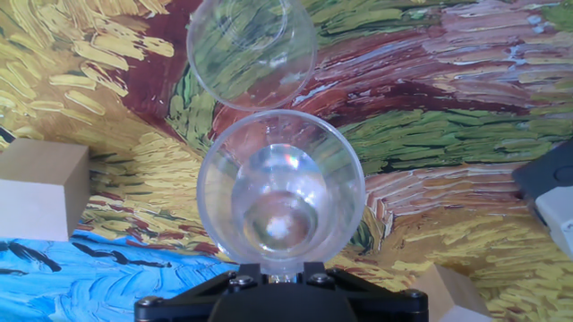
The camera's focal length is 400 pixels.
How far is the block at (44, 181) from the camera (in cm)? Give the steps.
Real span ≈ 8.2 cm
Endpoints: (44, 141), (44, 240)
Span in pixels = 240 − 141 = 99 px
Depth = focal length × real span ÷ span in pixels = 400 × 8.2 ÷ 99 = 33.1 cm
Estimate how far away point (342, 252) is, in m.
0.456
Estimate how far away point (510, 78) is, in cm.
36.0
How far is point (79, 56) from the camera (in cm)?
31.6
